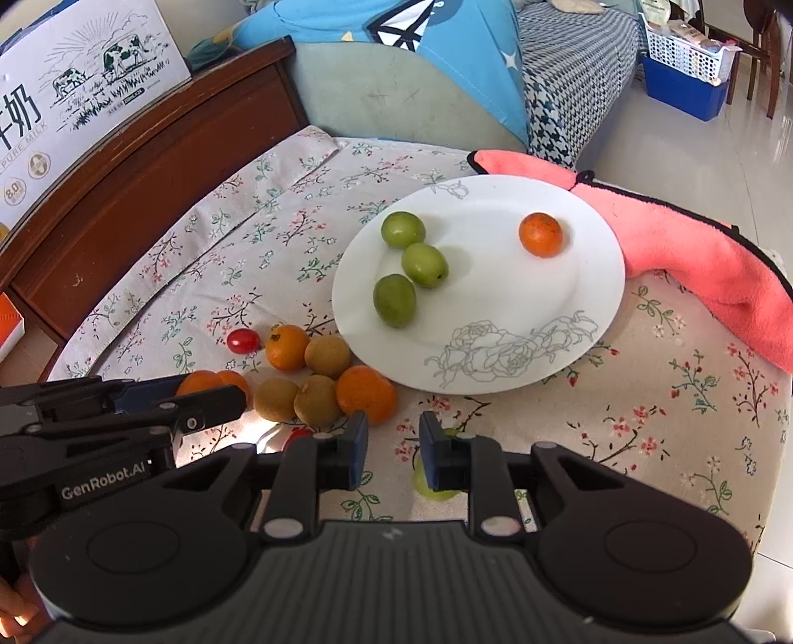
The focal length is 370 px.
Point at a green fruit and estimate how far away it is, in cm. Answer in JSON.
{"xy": [395, 294], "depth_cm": 22.8}
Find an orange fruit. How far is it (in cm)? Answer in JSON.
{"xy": [362, 388], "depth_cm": 19.2}
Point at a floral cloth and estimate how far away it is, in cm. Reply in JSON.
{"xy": [670, 401], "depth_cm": 16.8}
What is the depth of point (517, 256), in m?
0.247
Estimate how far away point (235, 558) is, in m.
0.046
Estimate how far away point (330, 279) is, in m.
0.292
